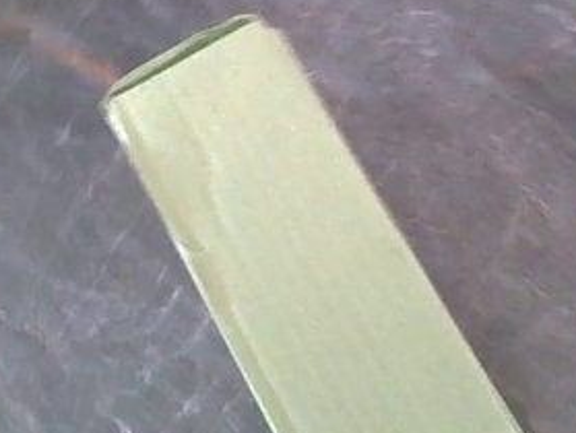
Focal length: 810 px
Camera-to-box at (331, 324) range? Round it. Reply in plain English.

Somewhere near 7 inches.

Of the two, the spot at (292, 77) and the spot at (385, 42), which is closest to the camera? Reply in plain English.

That's the spot at (292, 77).

how far past the spot at (234, 238) is the spot at (201, 390), depth-wise
Round it. Reply in plain English.

by 4 inches

Depth reading at the spot at (116, 357)? Round it. Reply in plain English.

Approximately 11 inches.

Taking 27 inches as the threshold, is the spot at (91, 361) beyond it from the camera? Answer yes or no.

No

Please tell me the depth of the spot at (131, 7) as seen from the camera. Round it. Reply in plain English.

About 11 inches.

